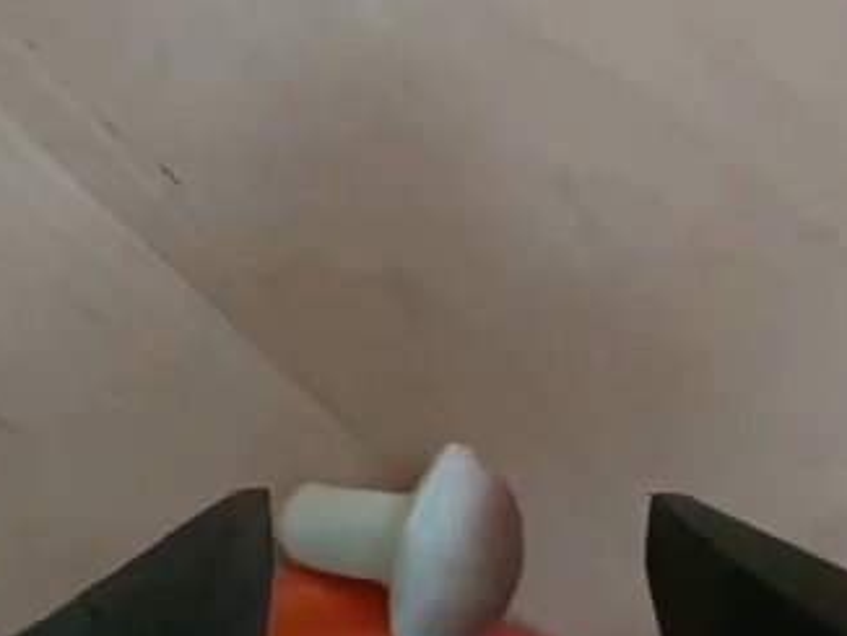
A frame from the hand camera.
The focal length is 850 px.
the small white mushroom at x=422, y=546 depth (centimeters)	12
